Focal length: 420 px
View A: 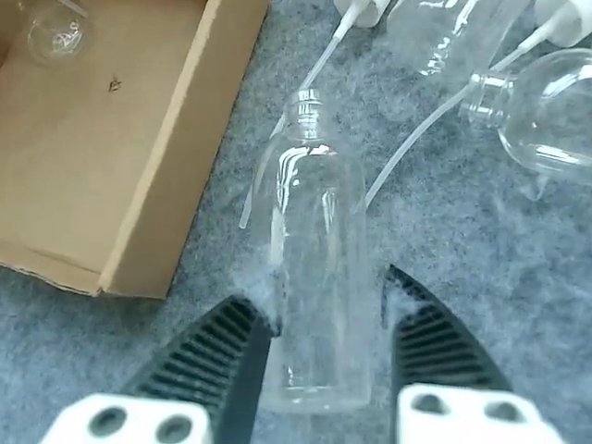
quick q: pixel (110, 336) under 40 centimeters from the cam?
yes

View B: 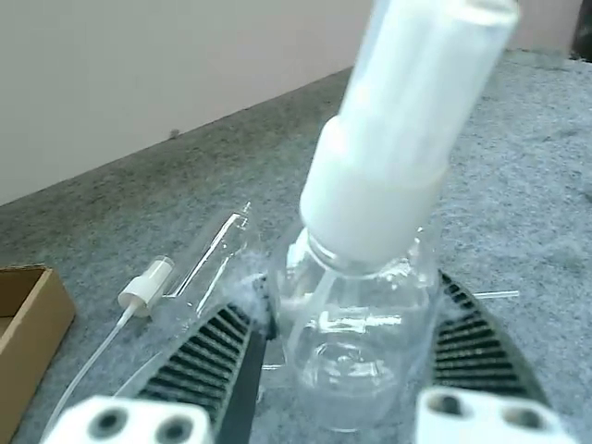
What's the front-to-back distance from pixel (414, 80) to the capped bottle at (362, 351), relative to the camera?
approximately 4.0 centimeters

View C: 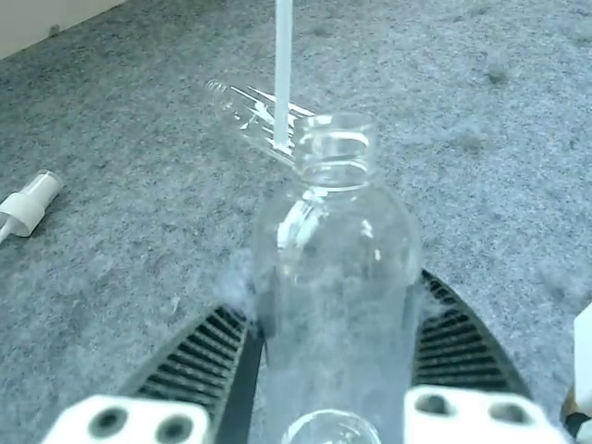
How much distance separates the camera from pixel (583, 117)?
approximately 28.9 centimeters

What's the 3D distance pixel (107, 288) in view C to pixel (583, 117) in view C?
approximately 32.7 centimeters

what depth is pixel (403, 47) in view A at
approximately 18.5 centimeters

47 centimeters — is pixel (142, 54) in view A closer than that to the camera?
yes

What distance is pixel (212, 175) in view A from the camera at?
approximately 19.1 centimeters

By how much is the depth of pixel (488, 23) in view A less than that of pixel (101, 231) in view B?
18.0 centimeters

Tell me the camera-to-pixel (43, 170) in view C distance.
approximately 26.8 centimeters

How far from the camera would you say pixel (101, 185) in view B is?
approximately 42.0 centimeters

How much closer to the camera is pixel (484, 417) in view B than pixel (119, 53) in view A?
14.7 centimeters

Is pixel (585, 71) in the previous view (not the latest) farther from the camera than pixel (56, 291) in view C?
yes

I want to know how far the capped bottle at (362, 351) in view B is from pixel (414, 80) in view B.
approximately 6.9 centimeters

